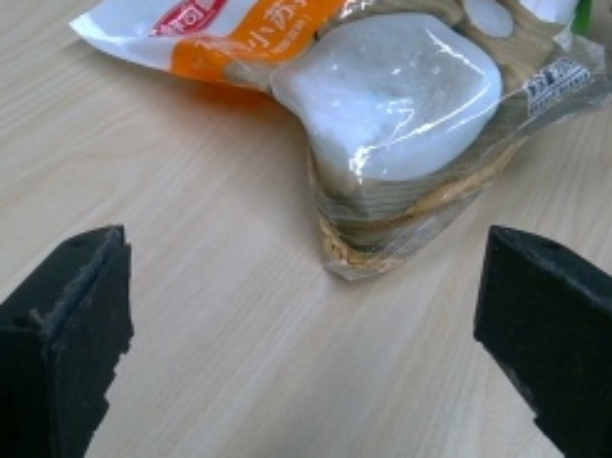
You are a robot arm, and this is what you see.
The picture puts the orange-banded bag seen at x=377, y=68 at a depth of 21.9 cm.
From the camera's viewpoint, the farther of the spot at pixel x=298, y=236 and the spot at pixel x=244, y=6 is the spot at pixel x=244, y=6.
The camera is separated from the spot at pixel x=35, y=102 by 23.6 cm.
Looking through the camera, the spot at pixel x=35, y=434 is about 6.5 cm away.
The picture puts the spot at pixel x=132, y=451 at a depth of 14.8 cm.
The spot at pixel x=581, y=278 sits 8.3 cm from the camera.
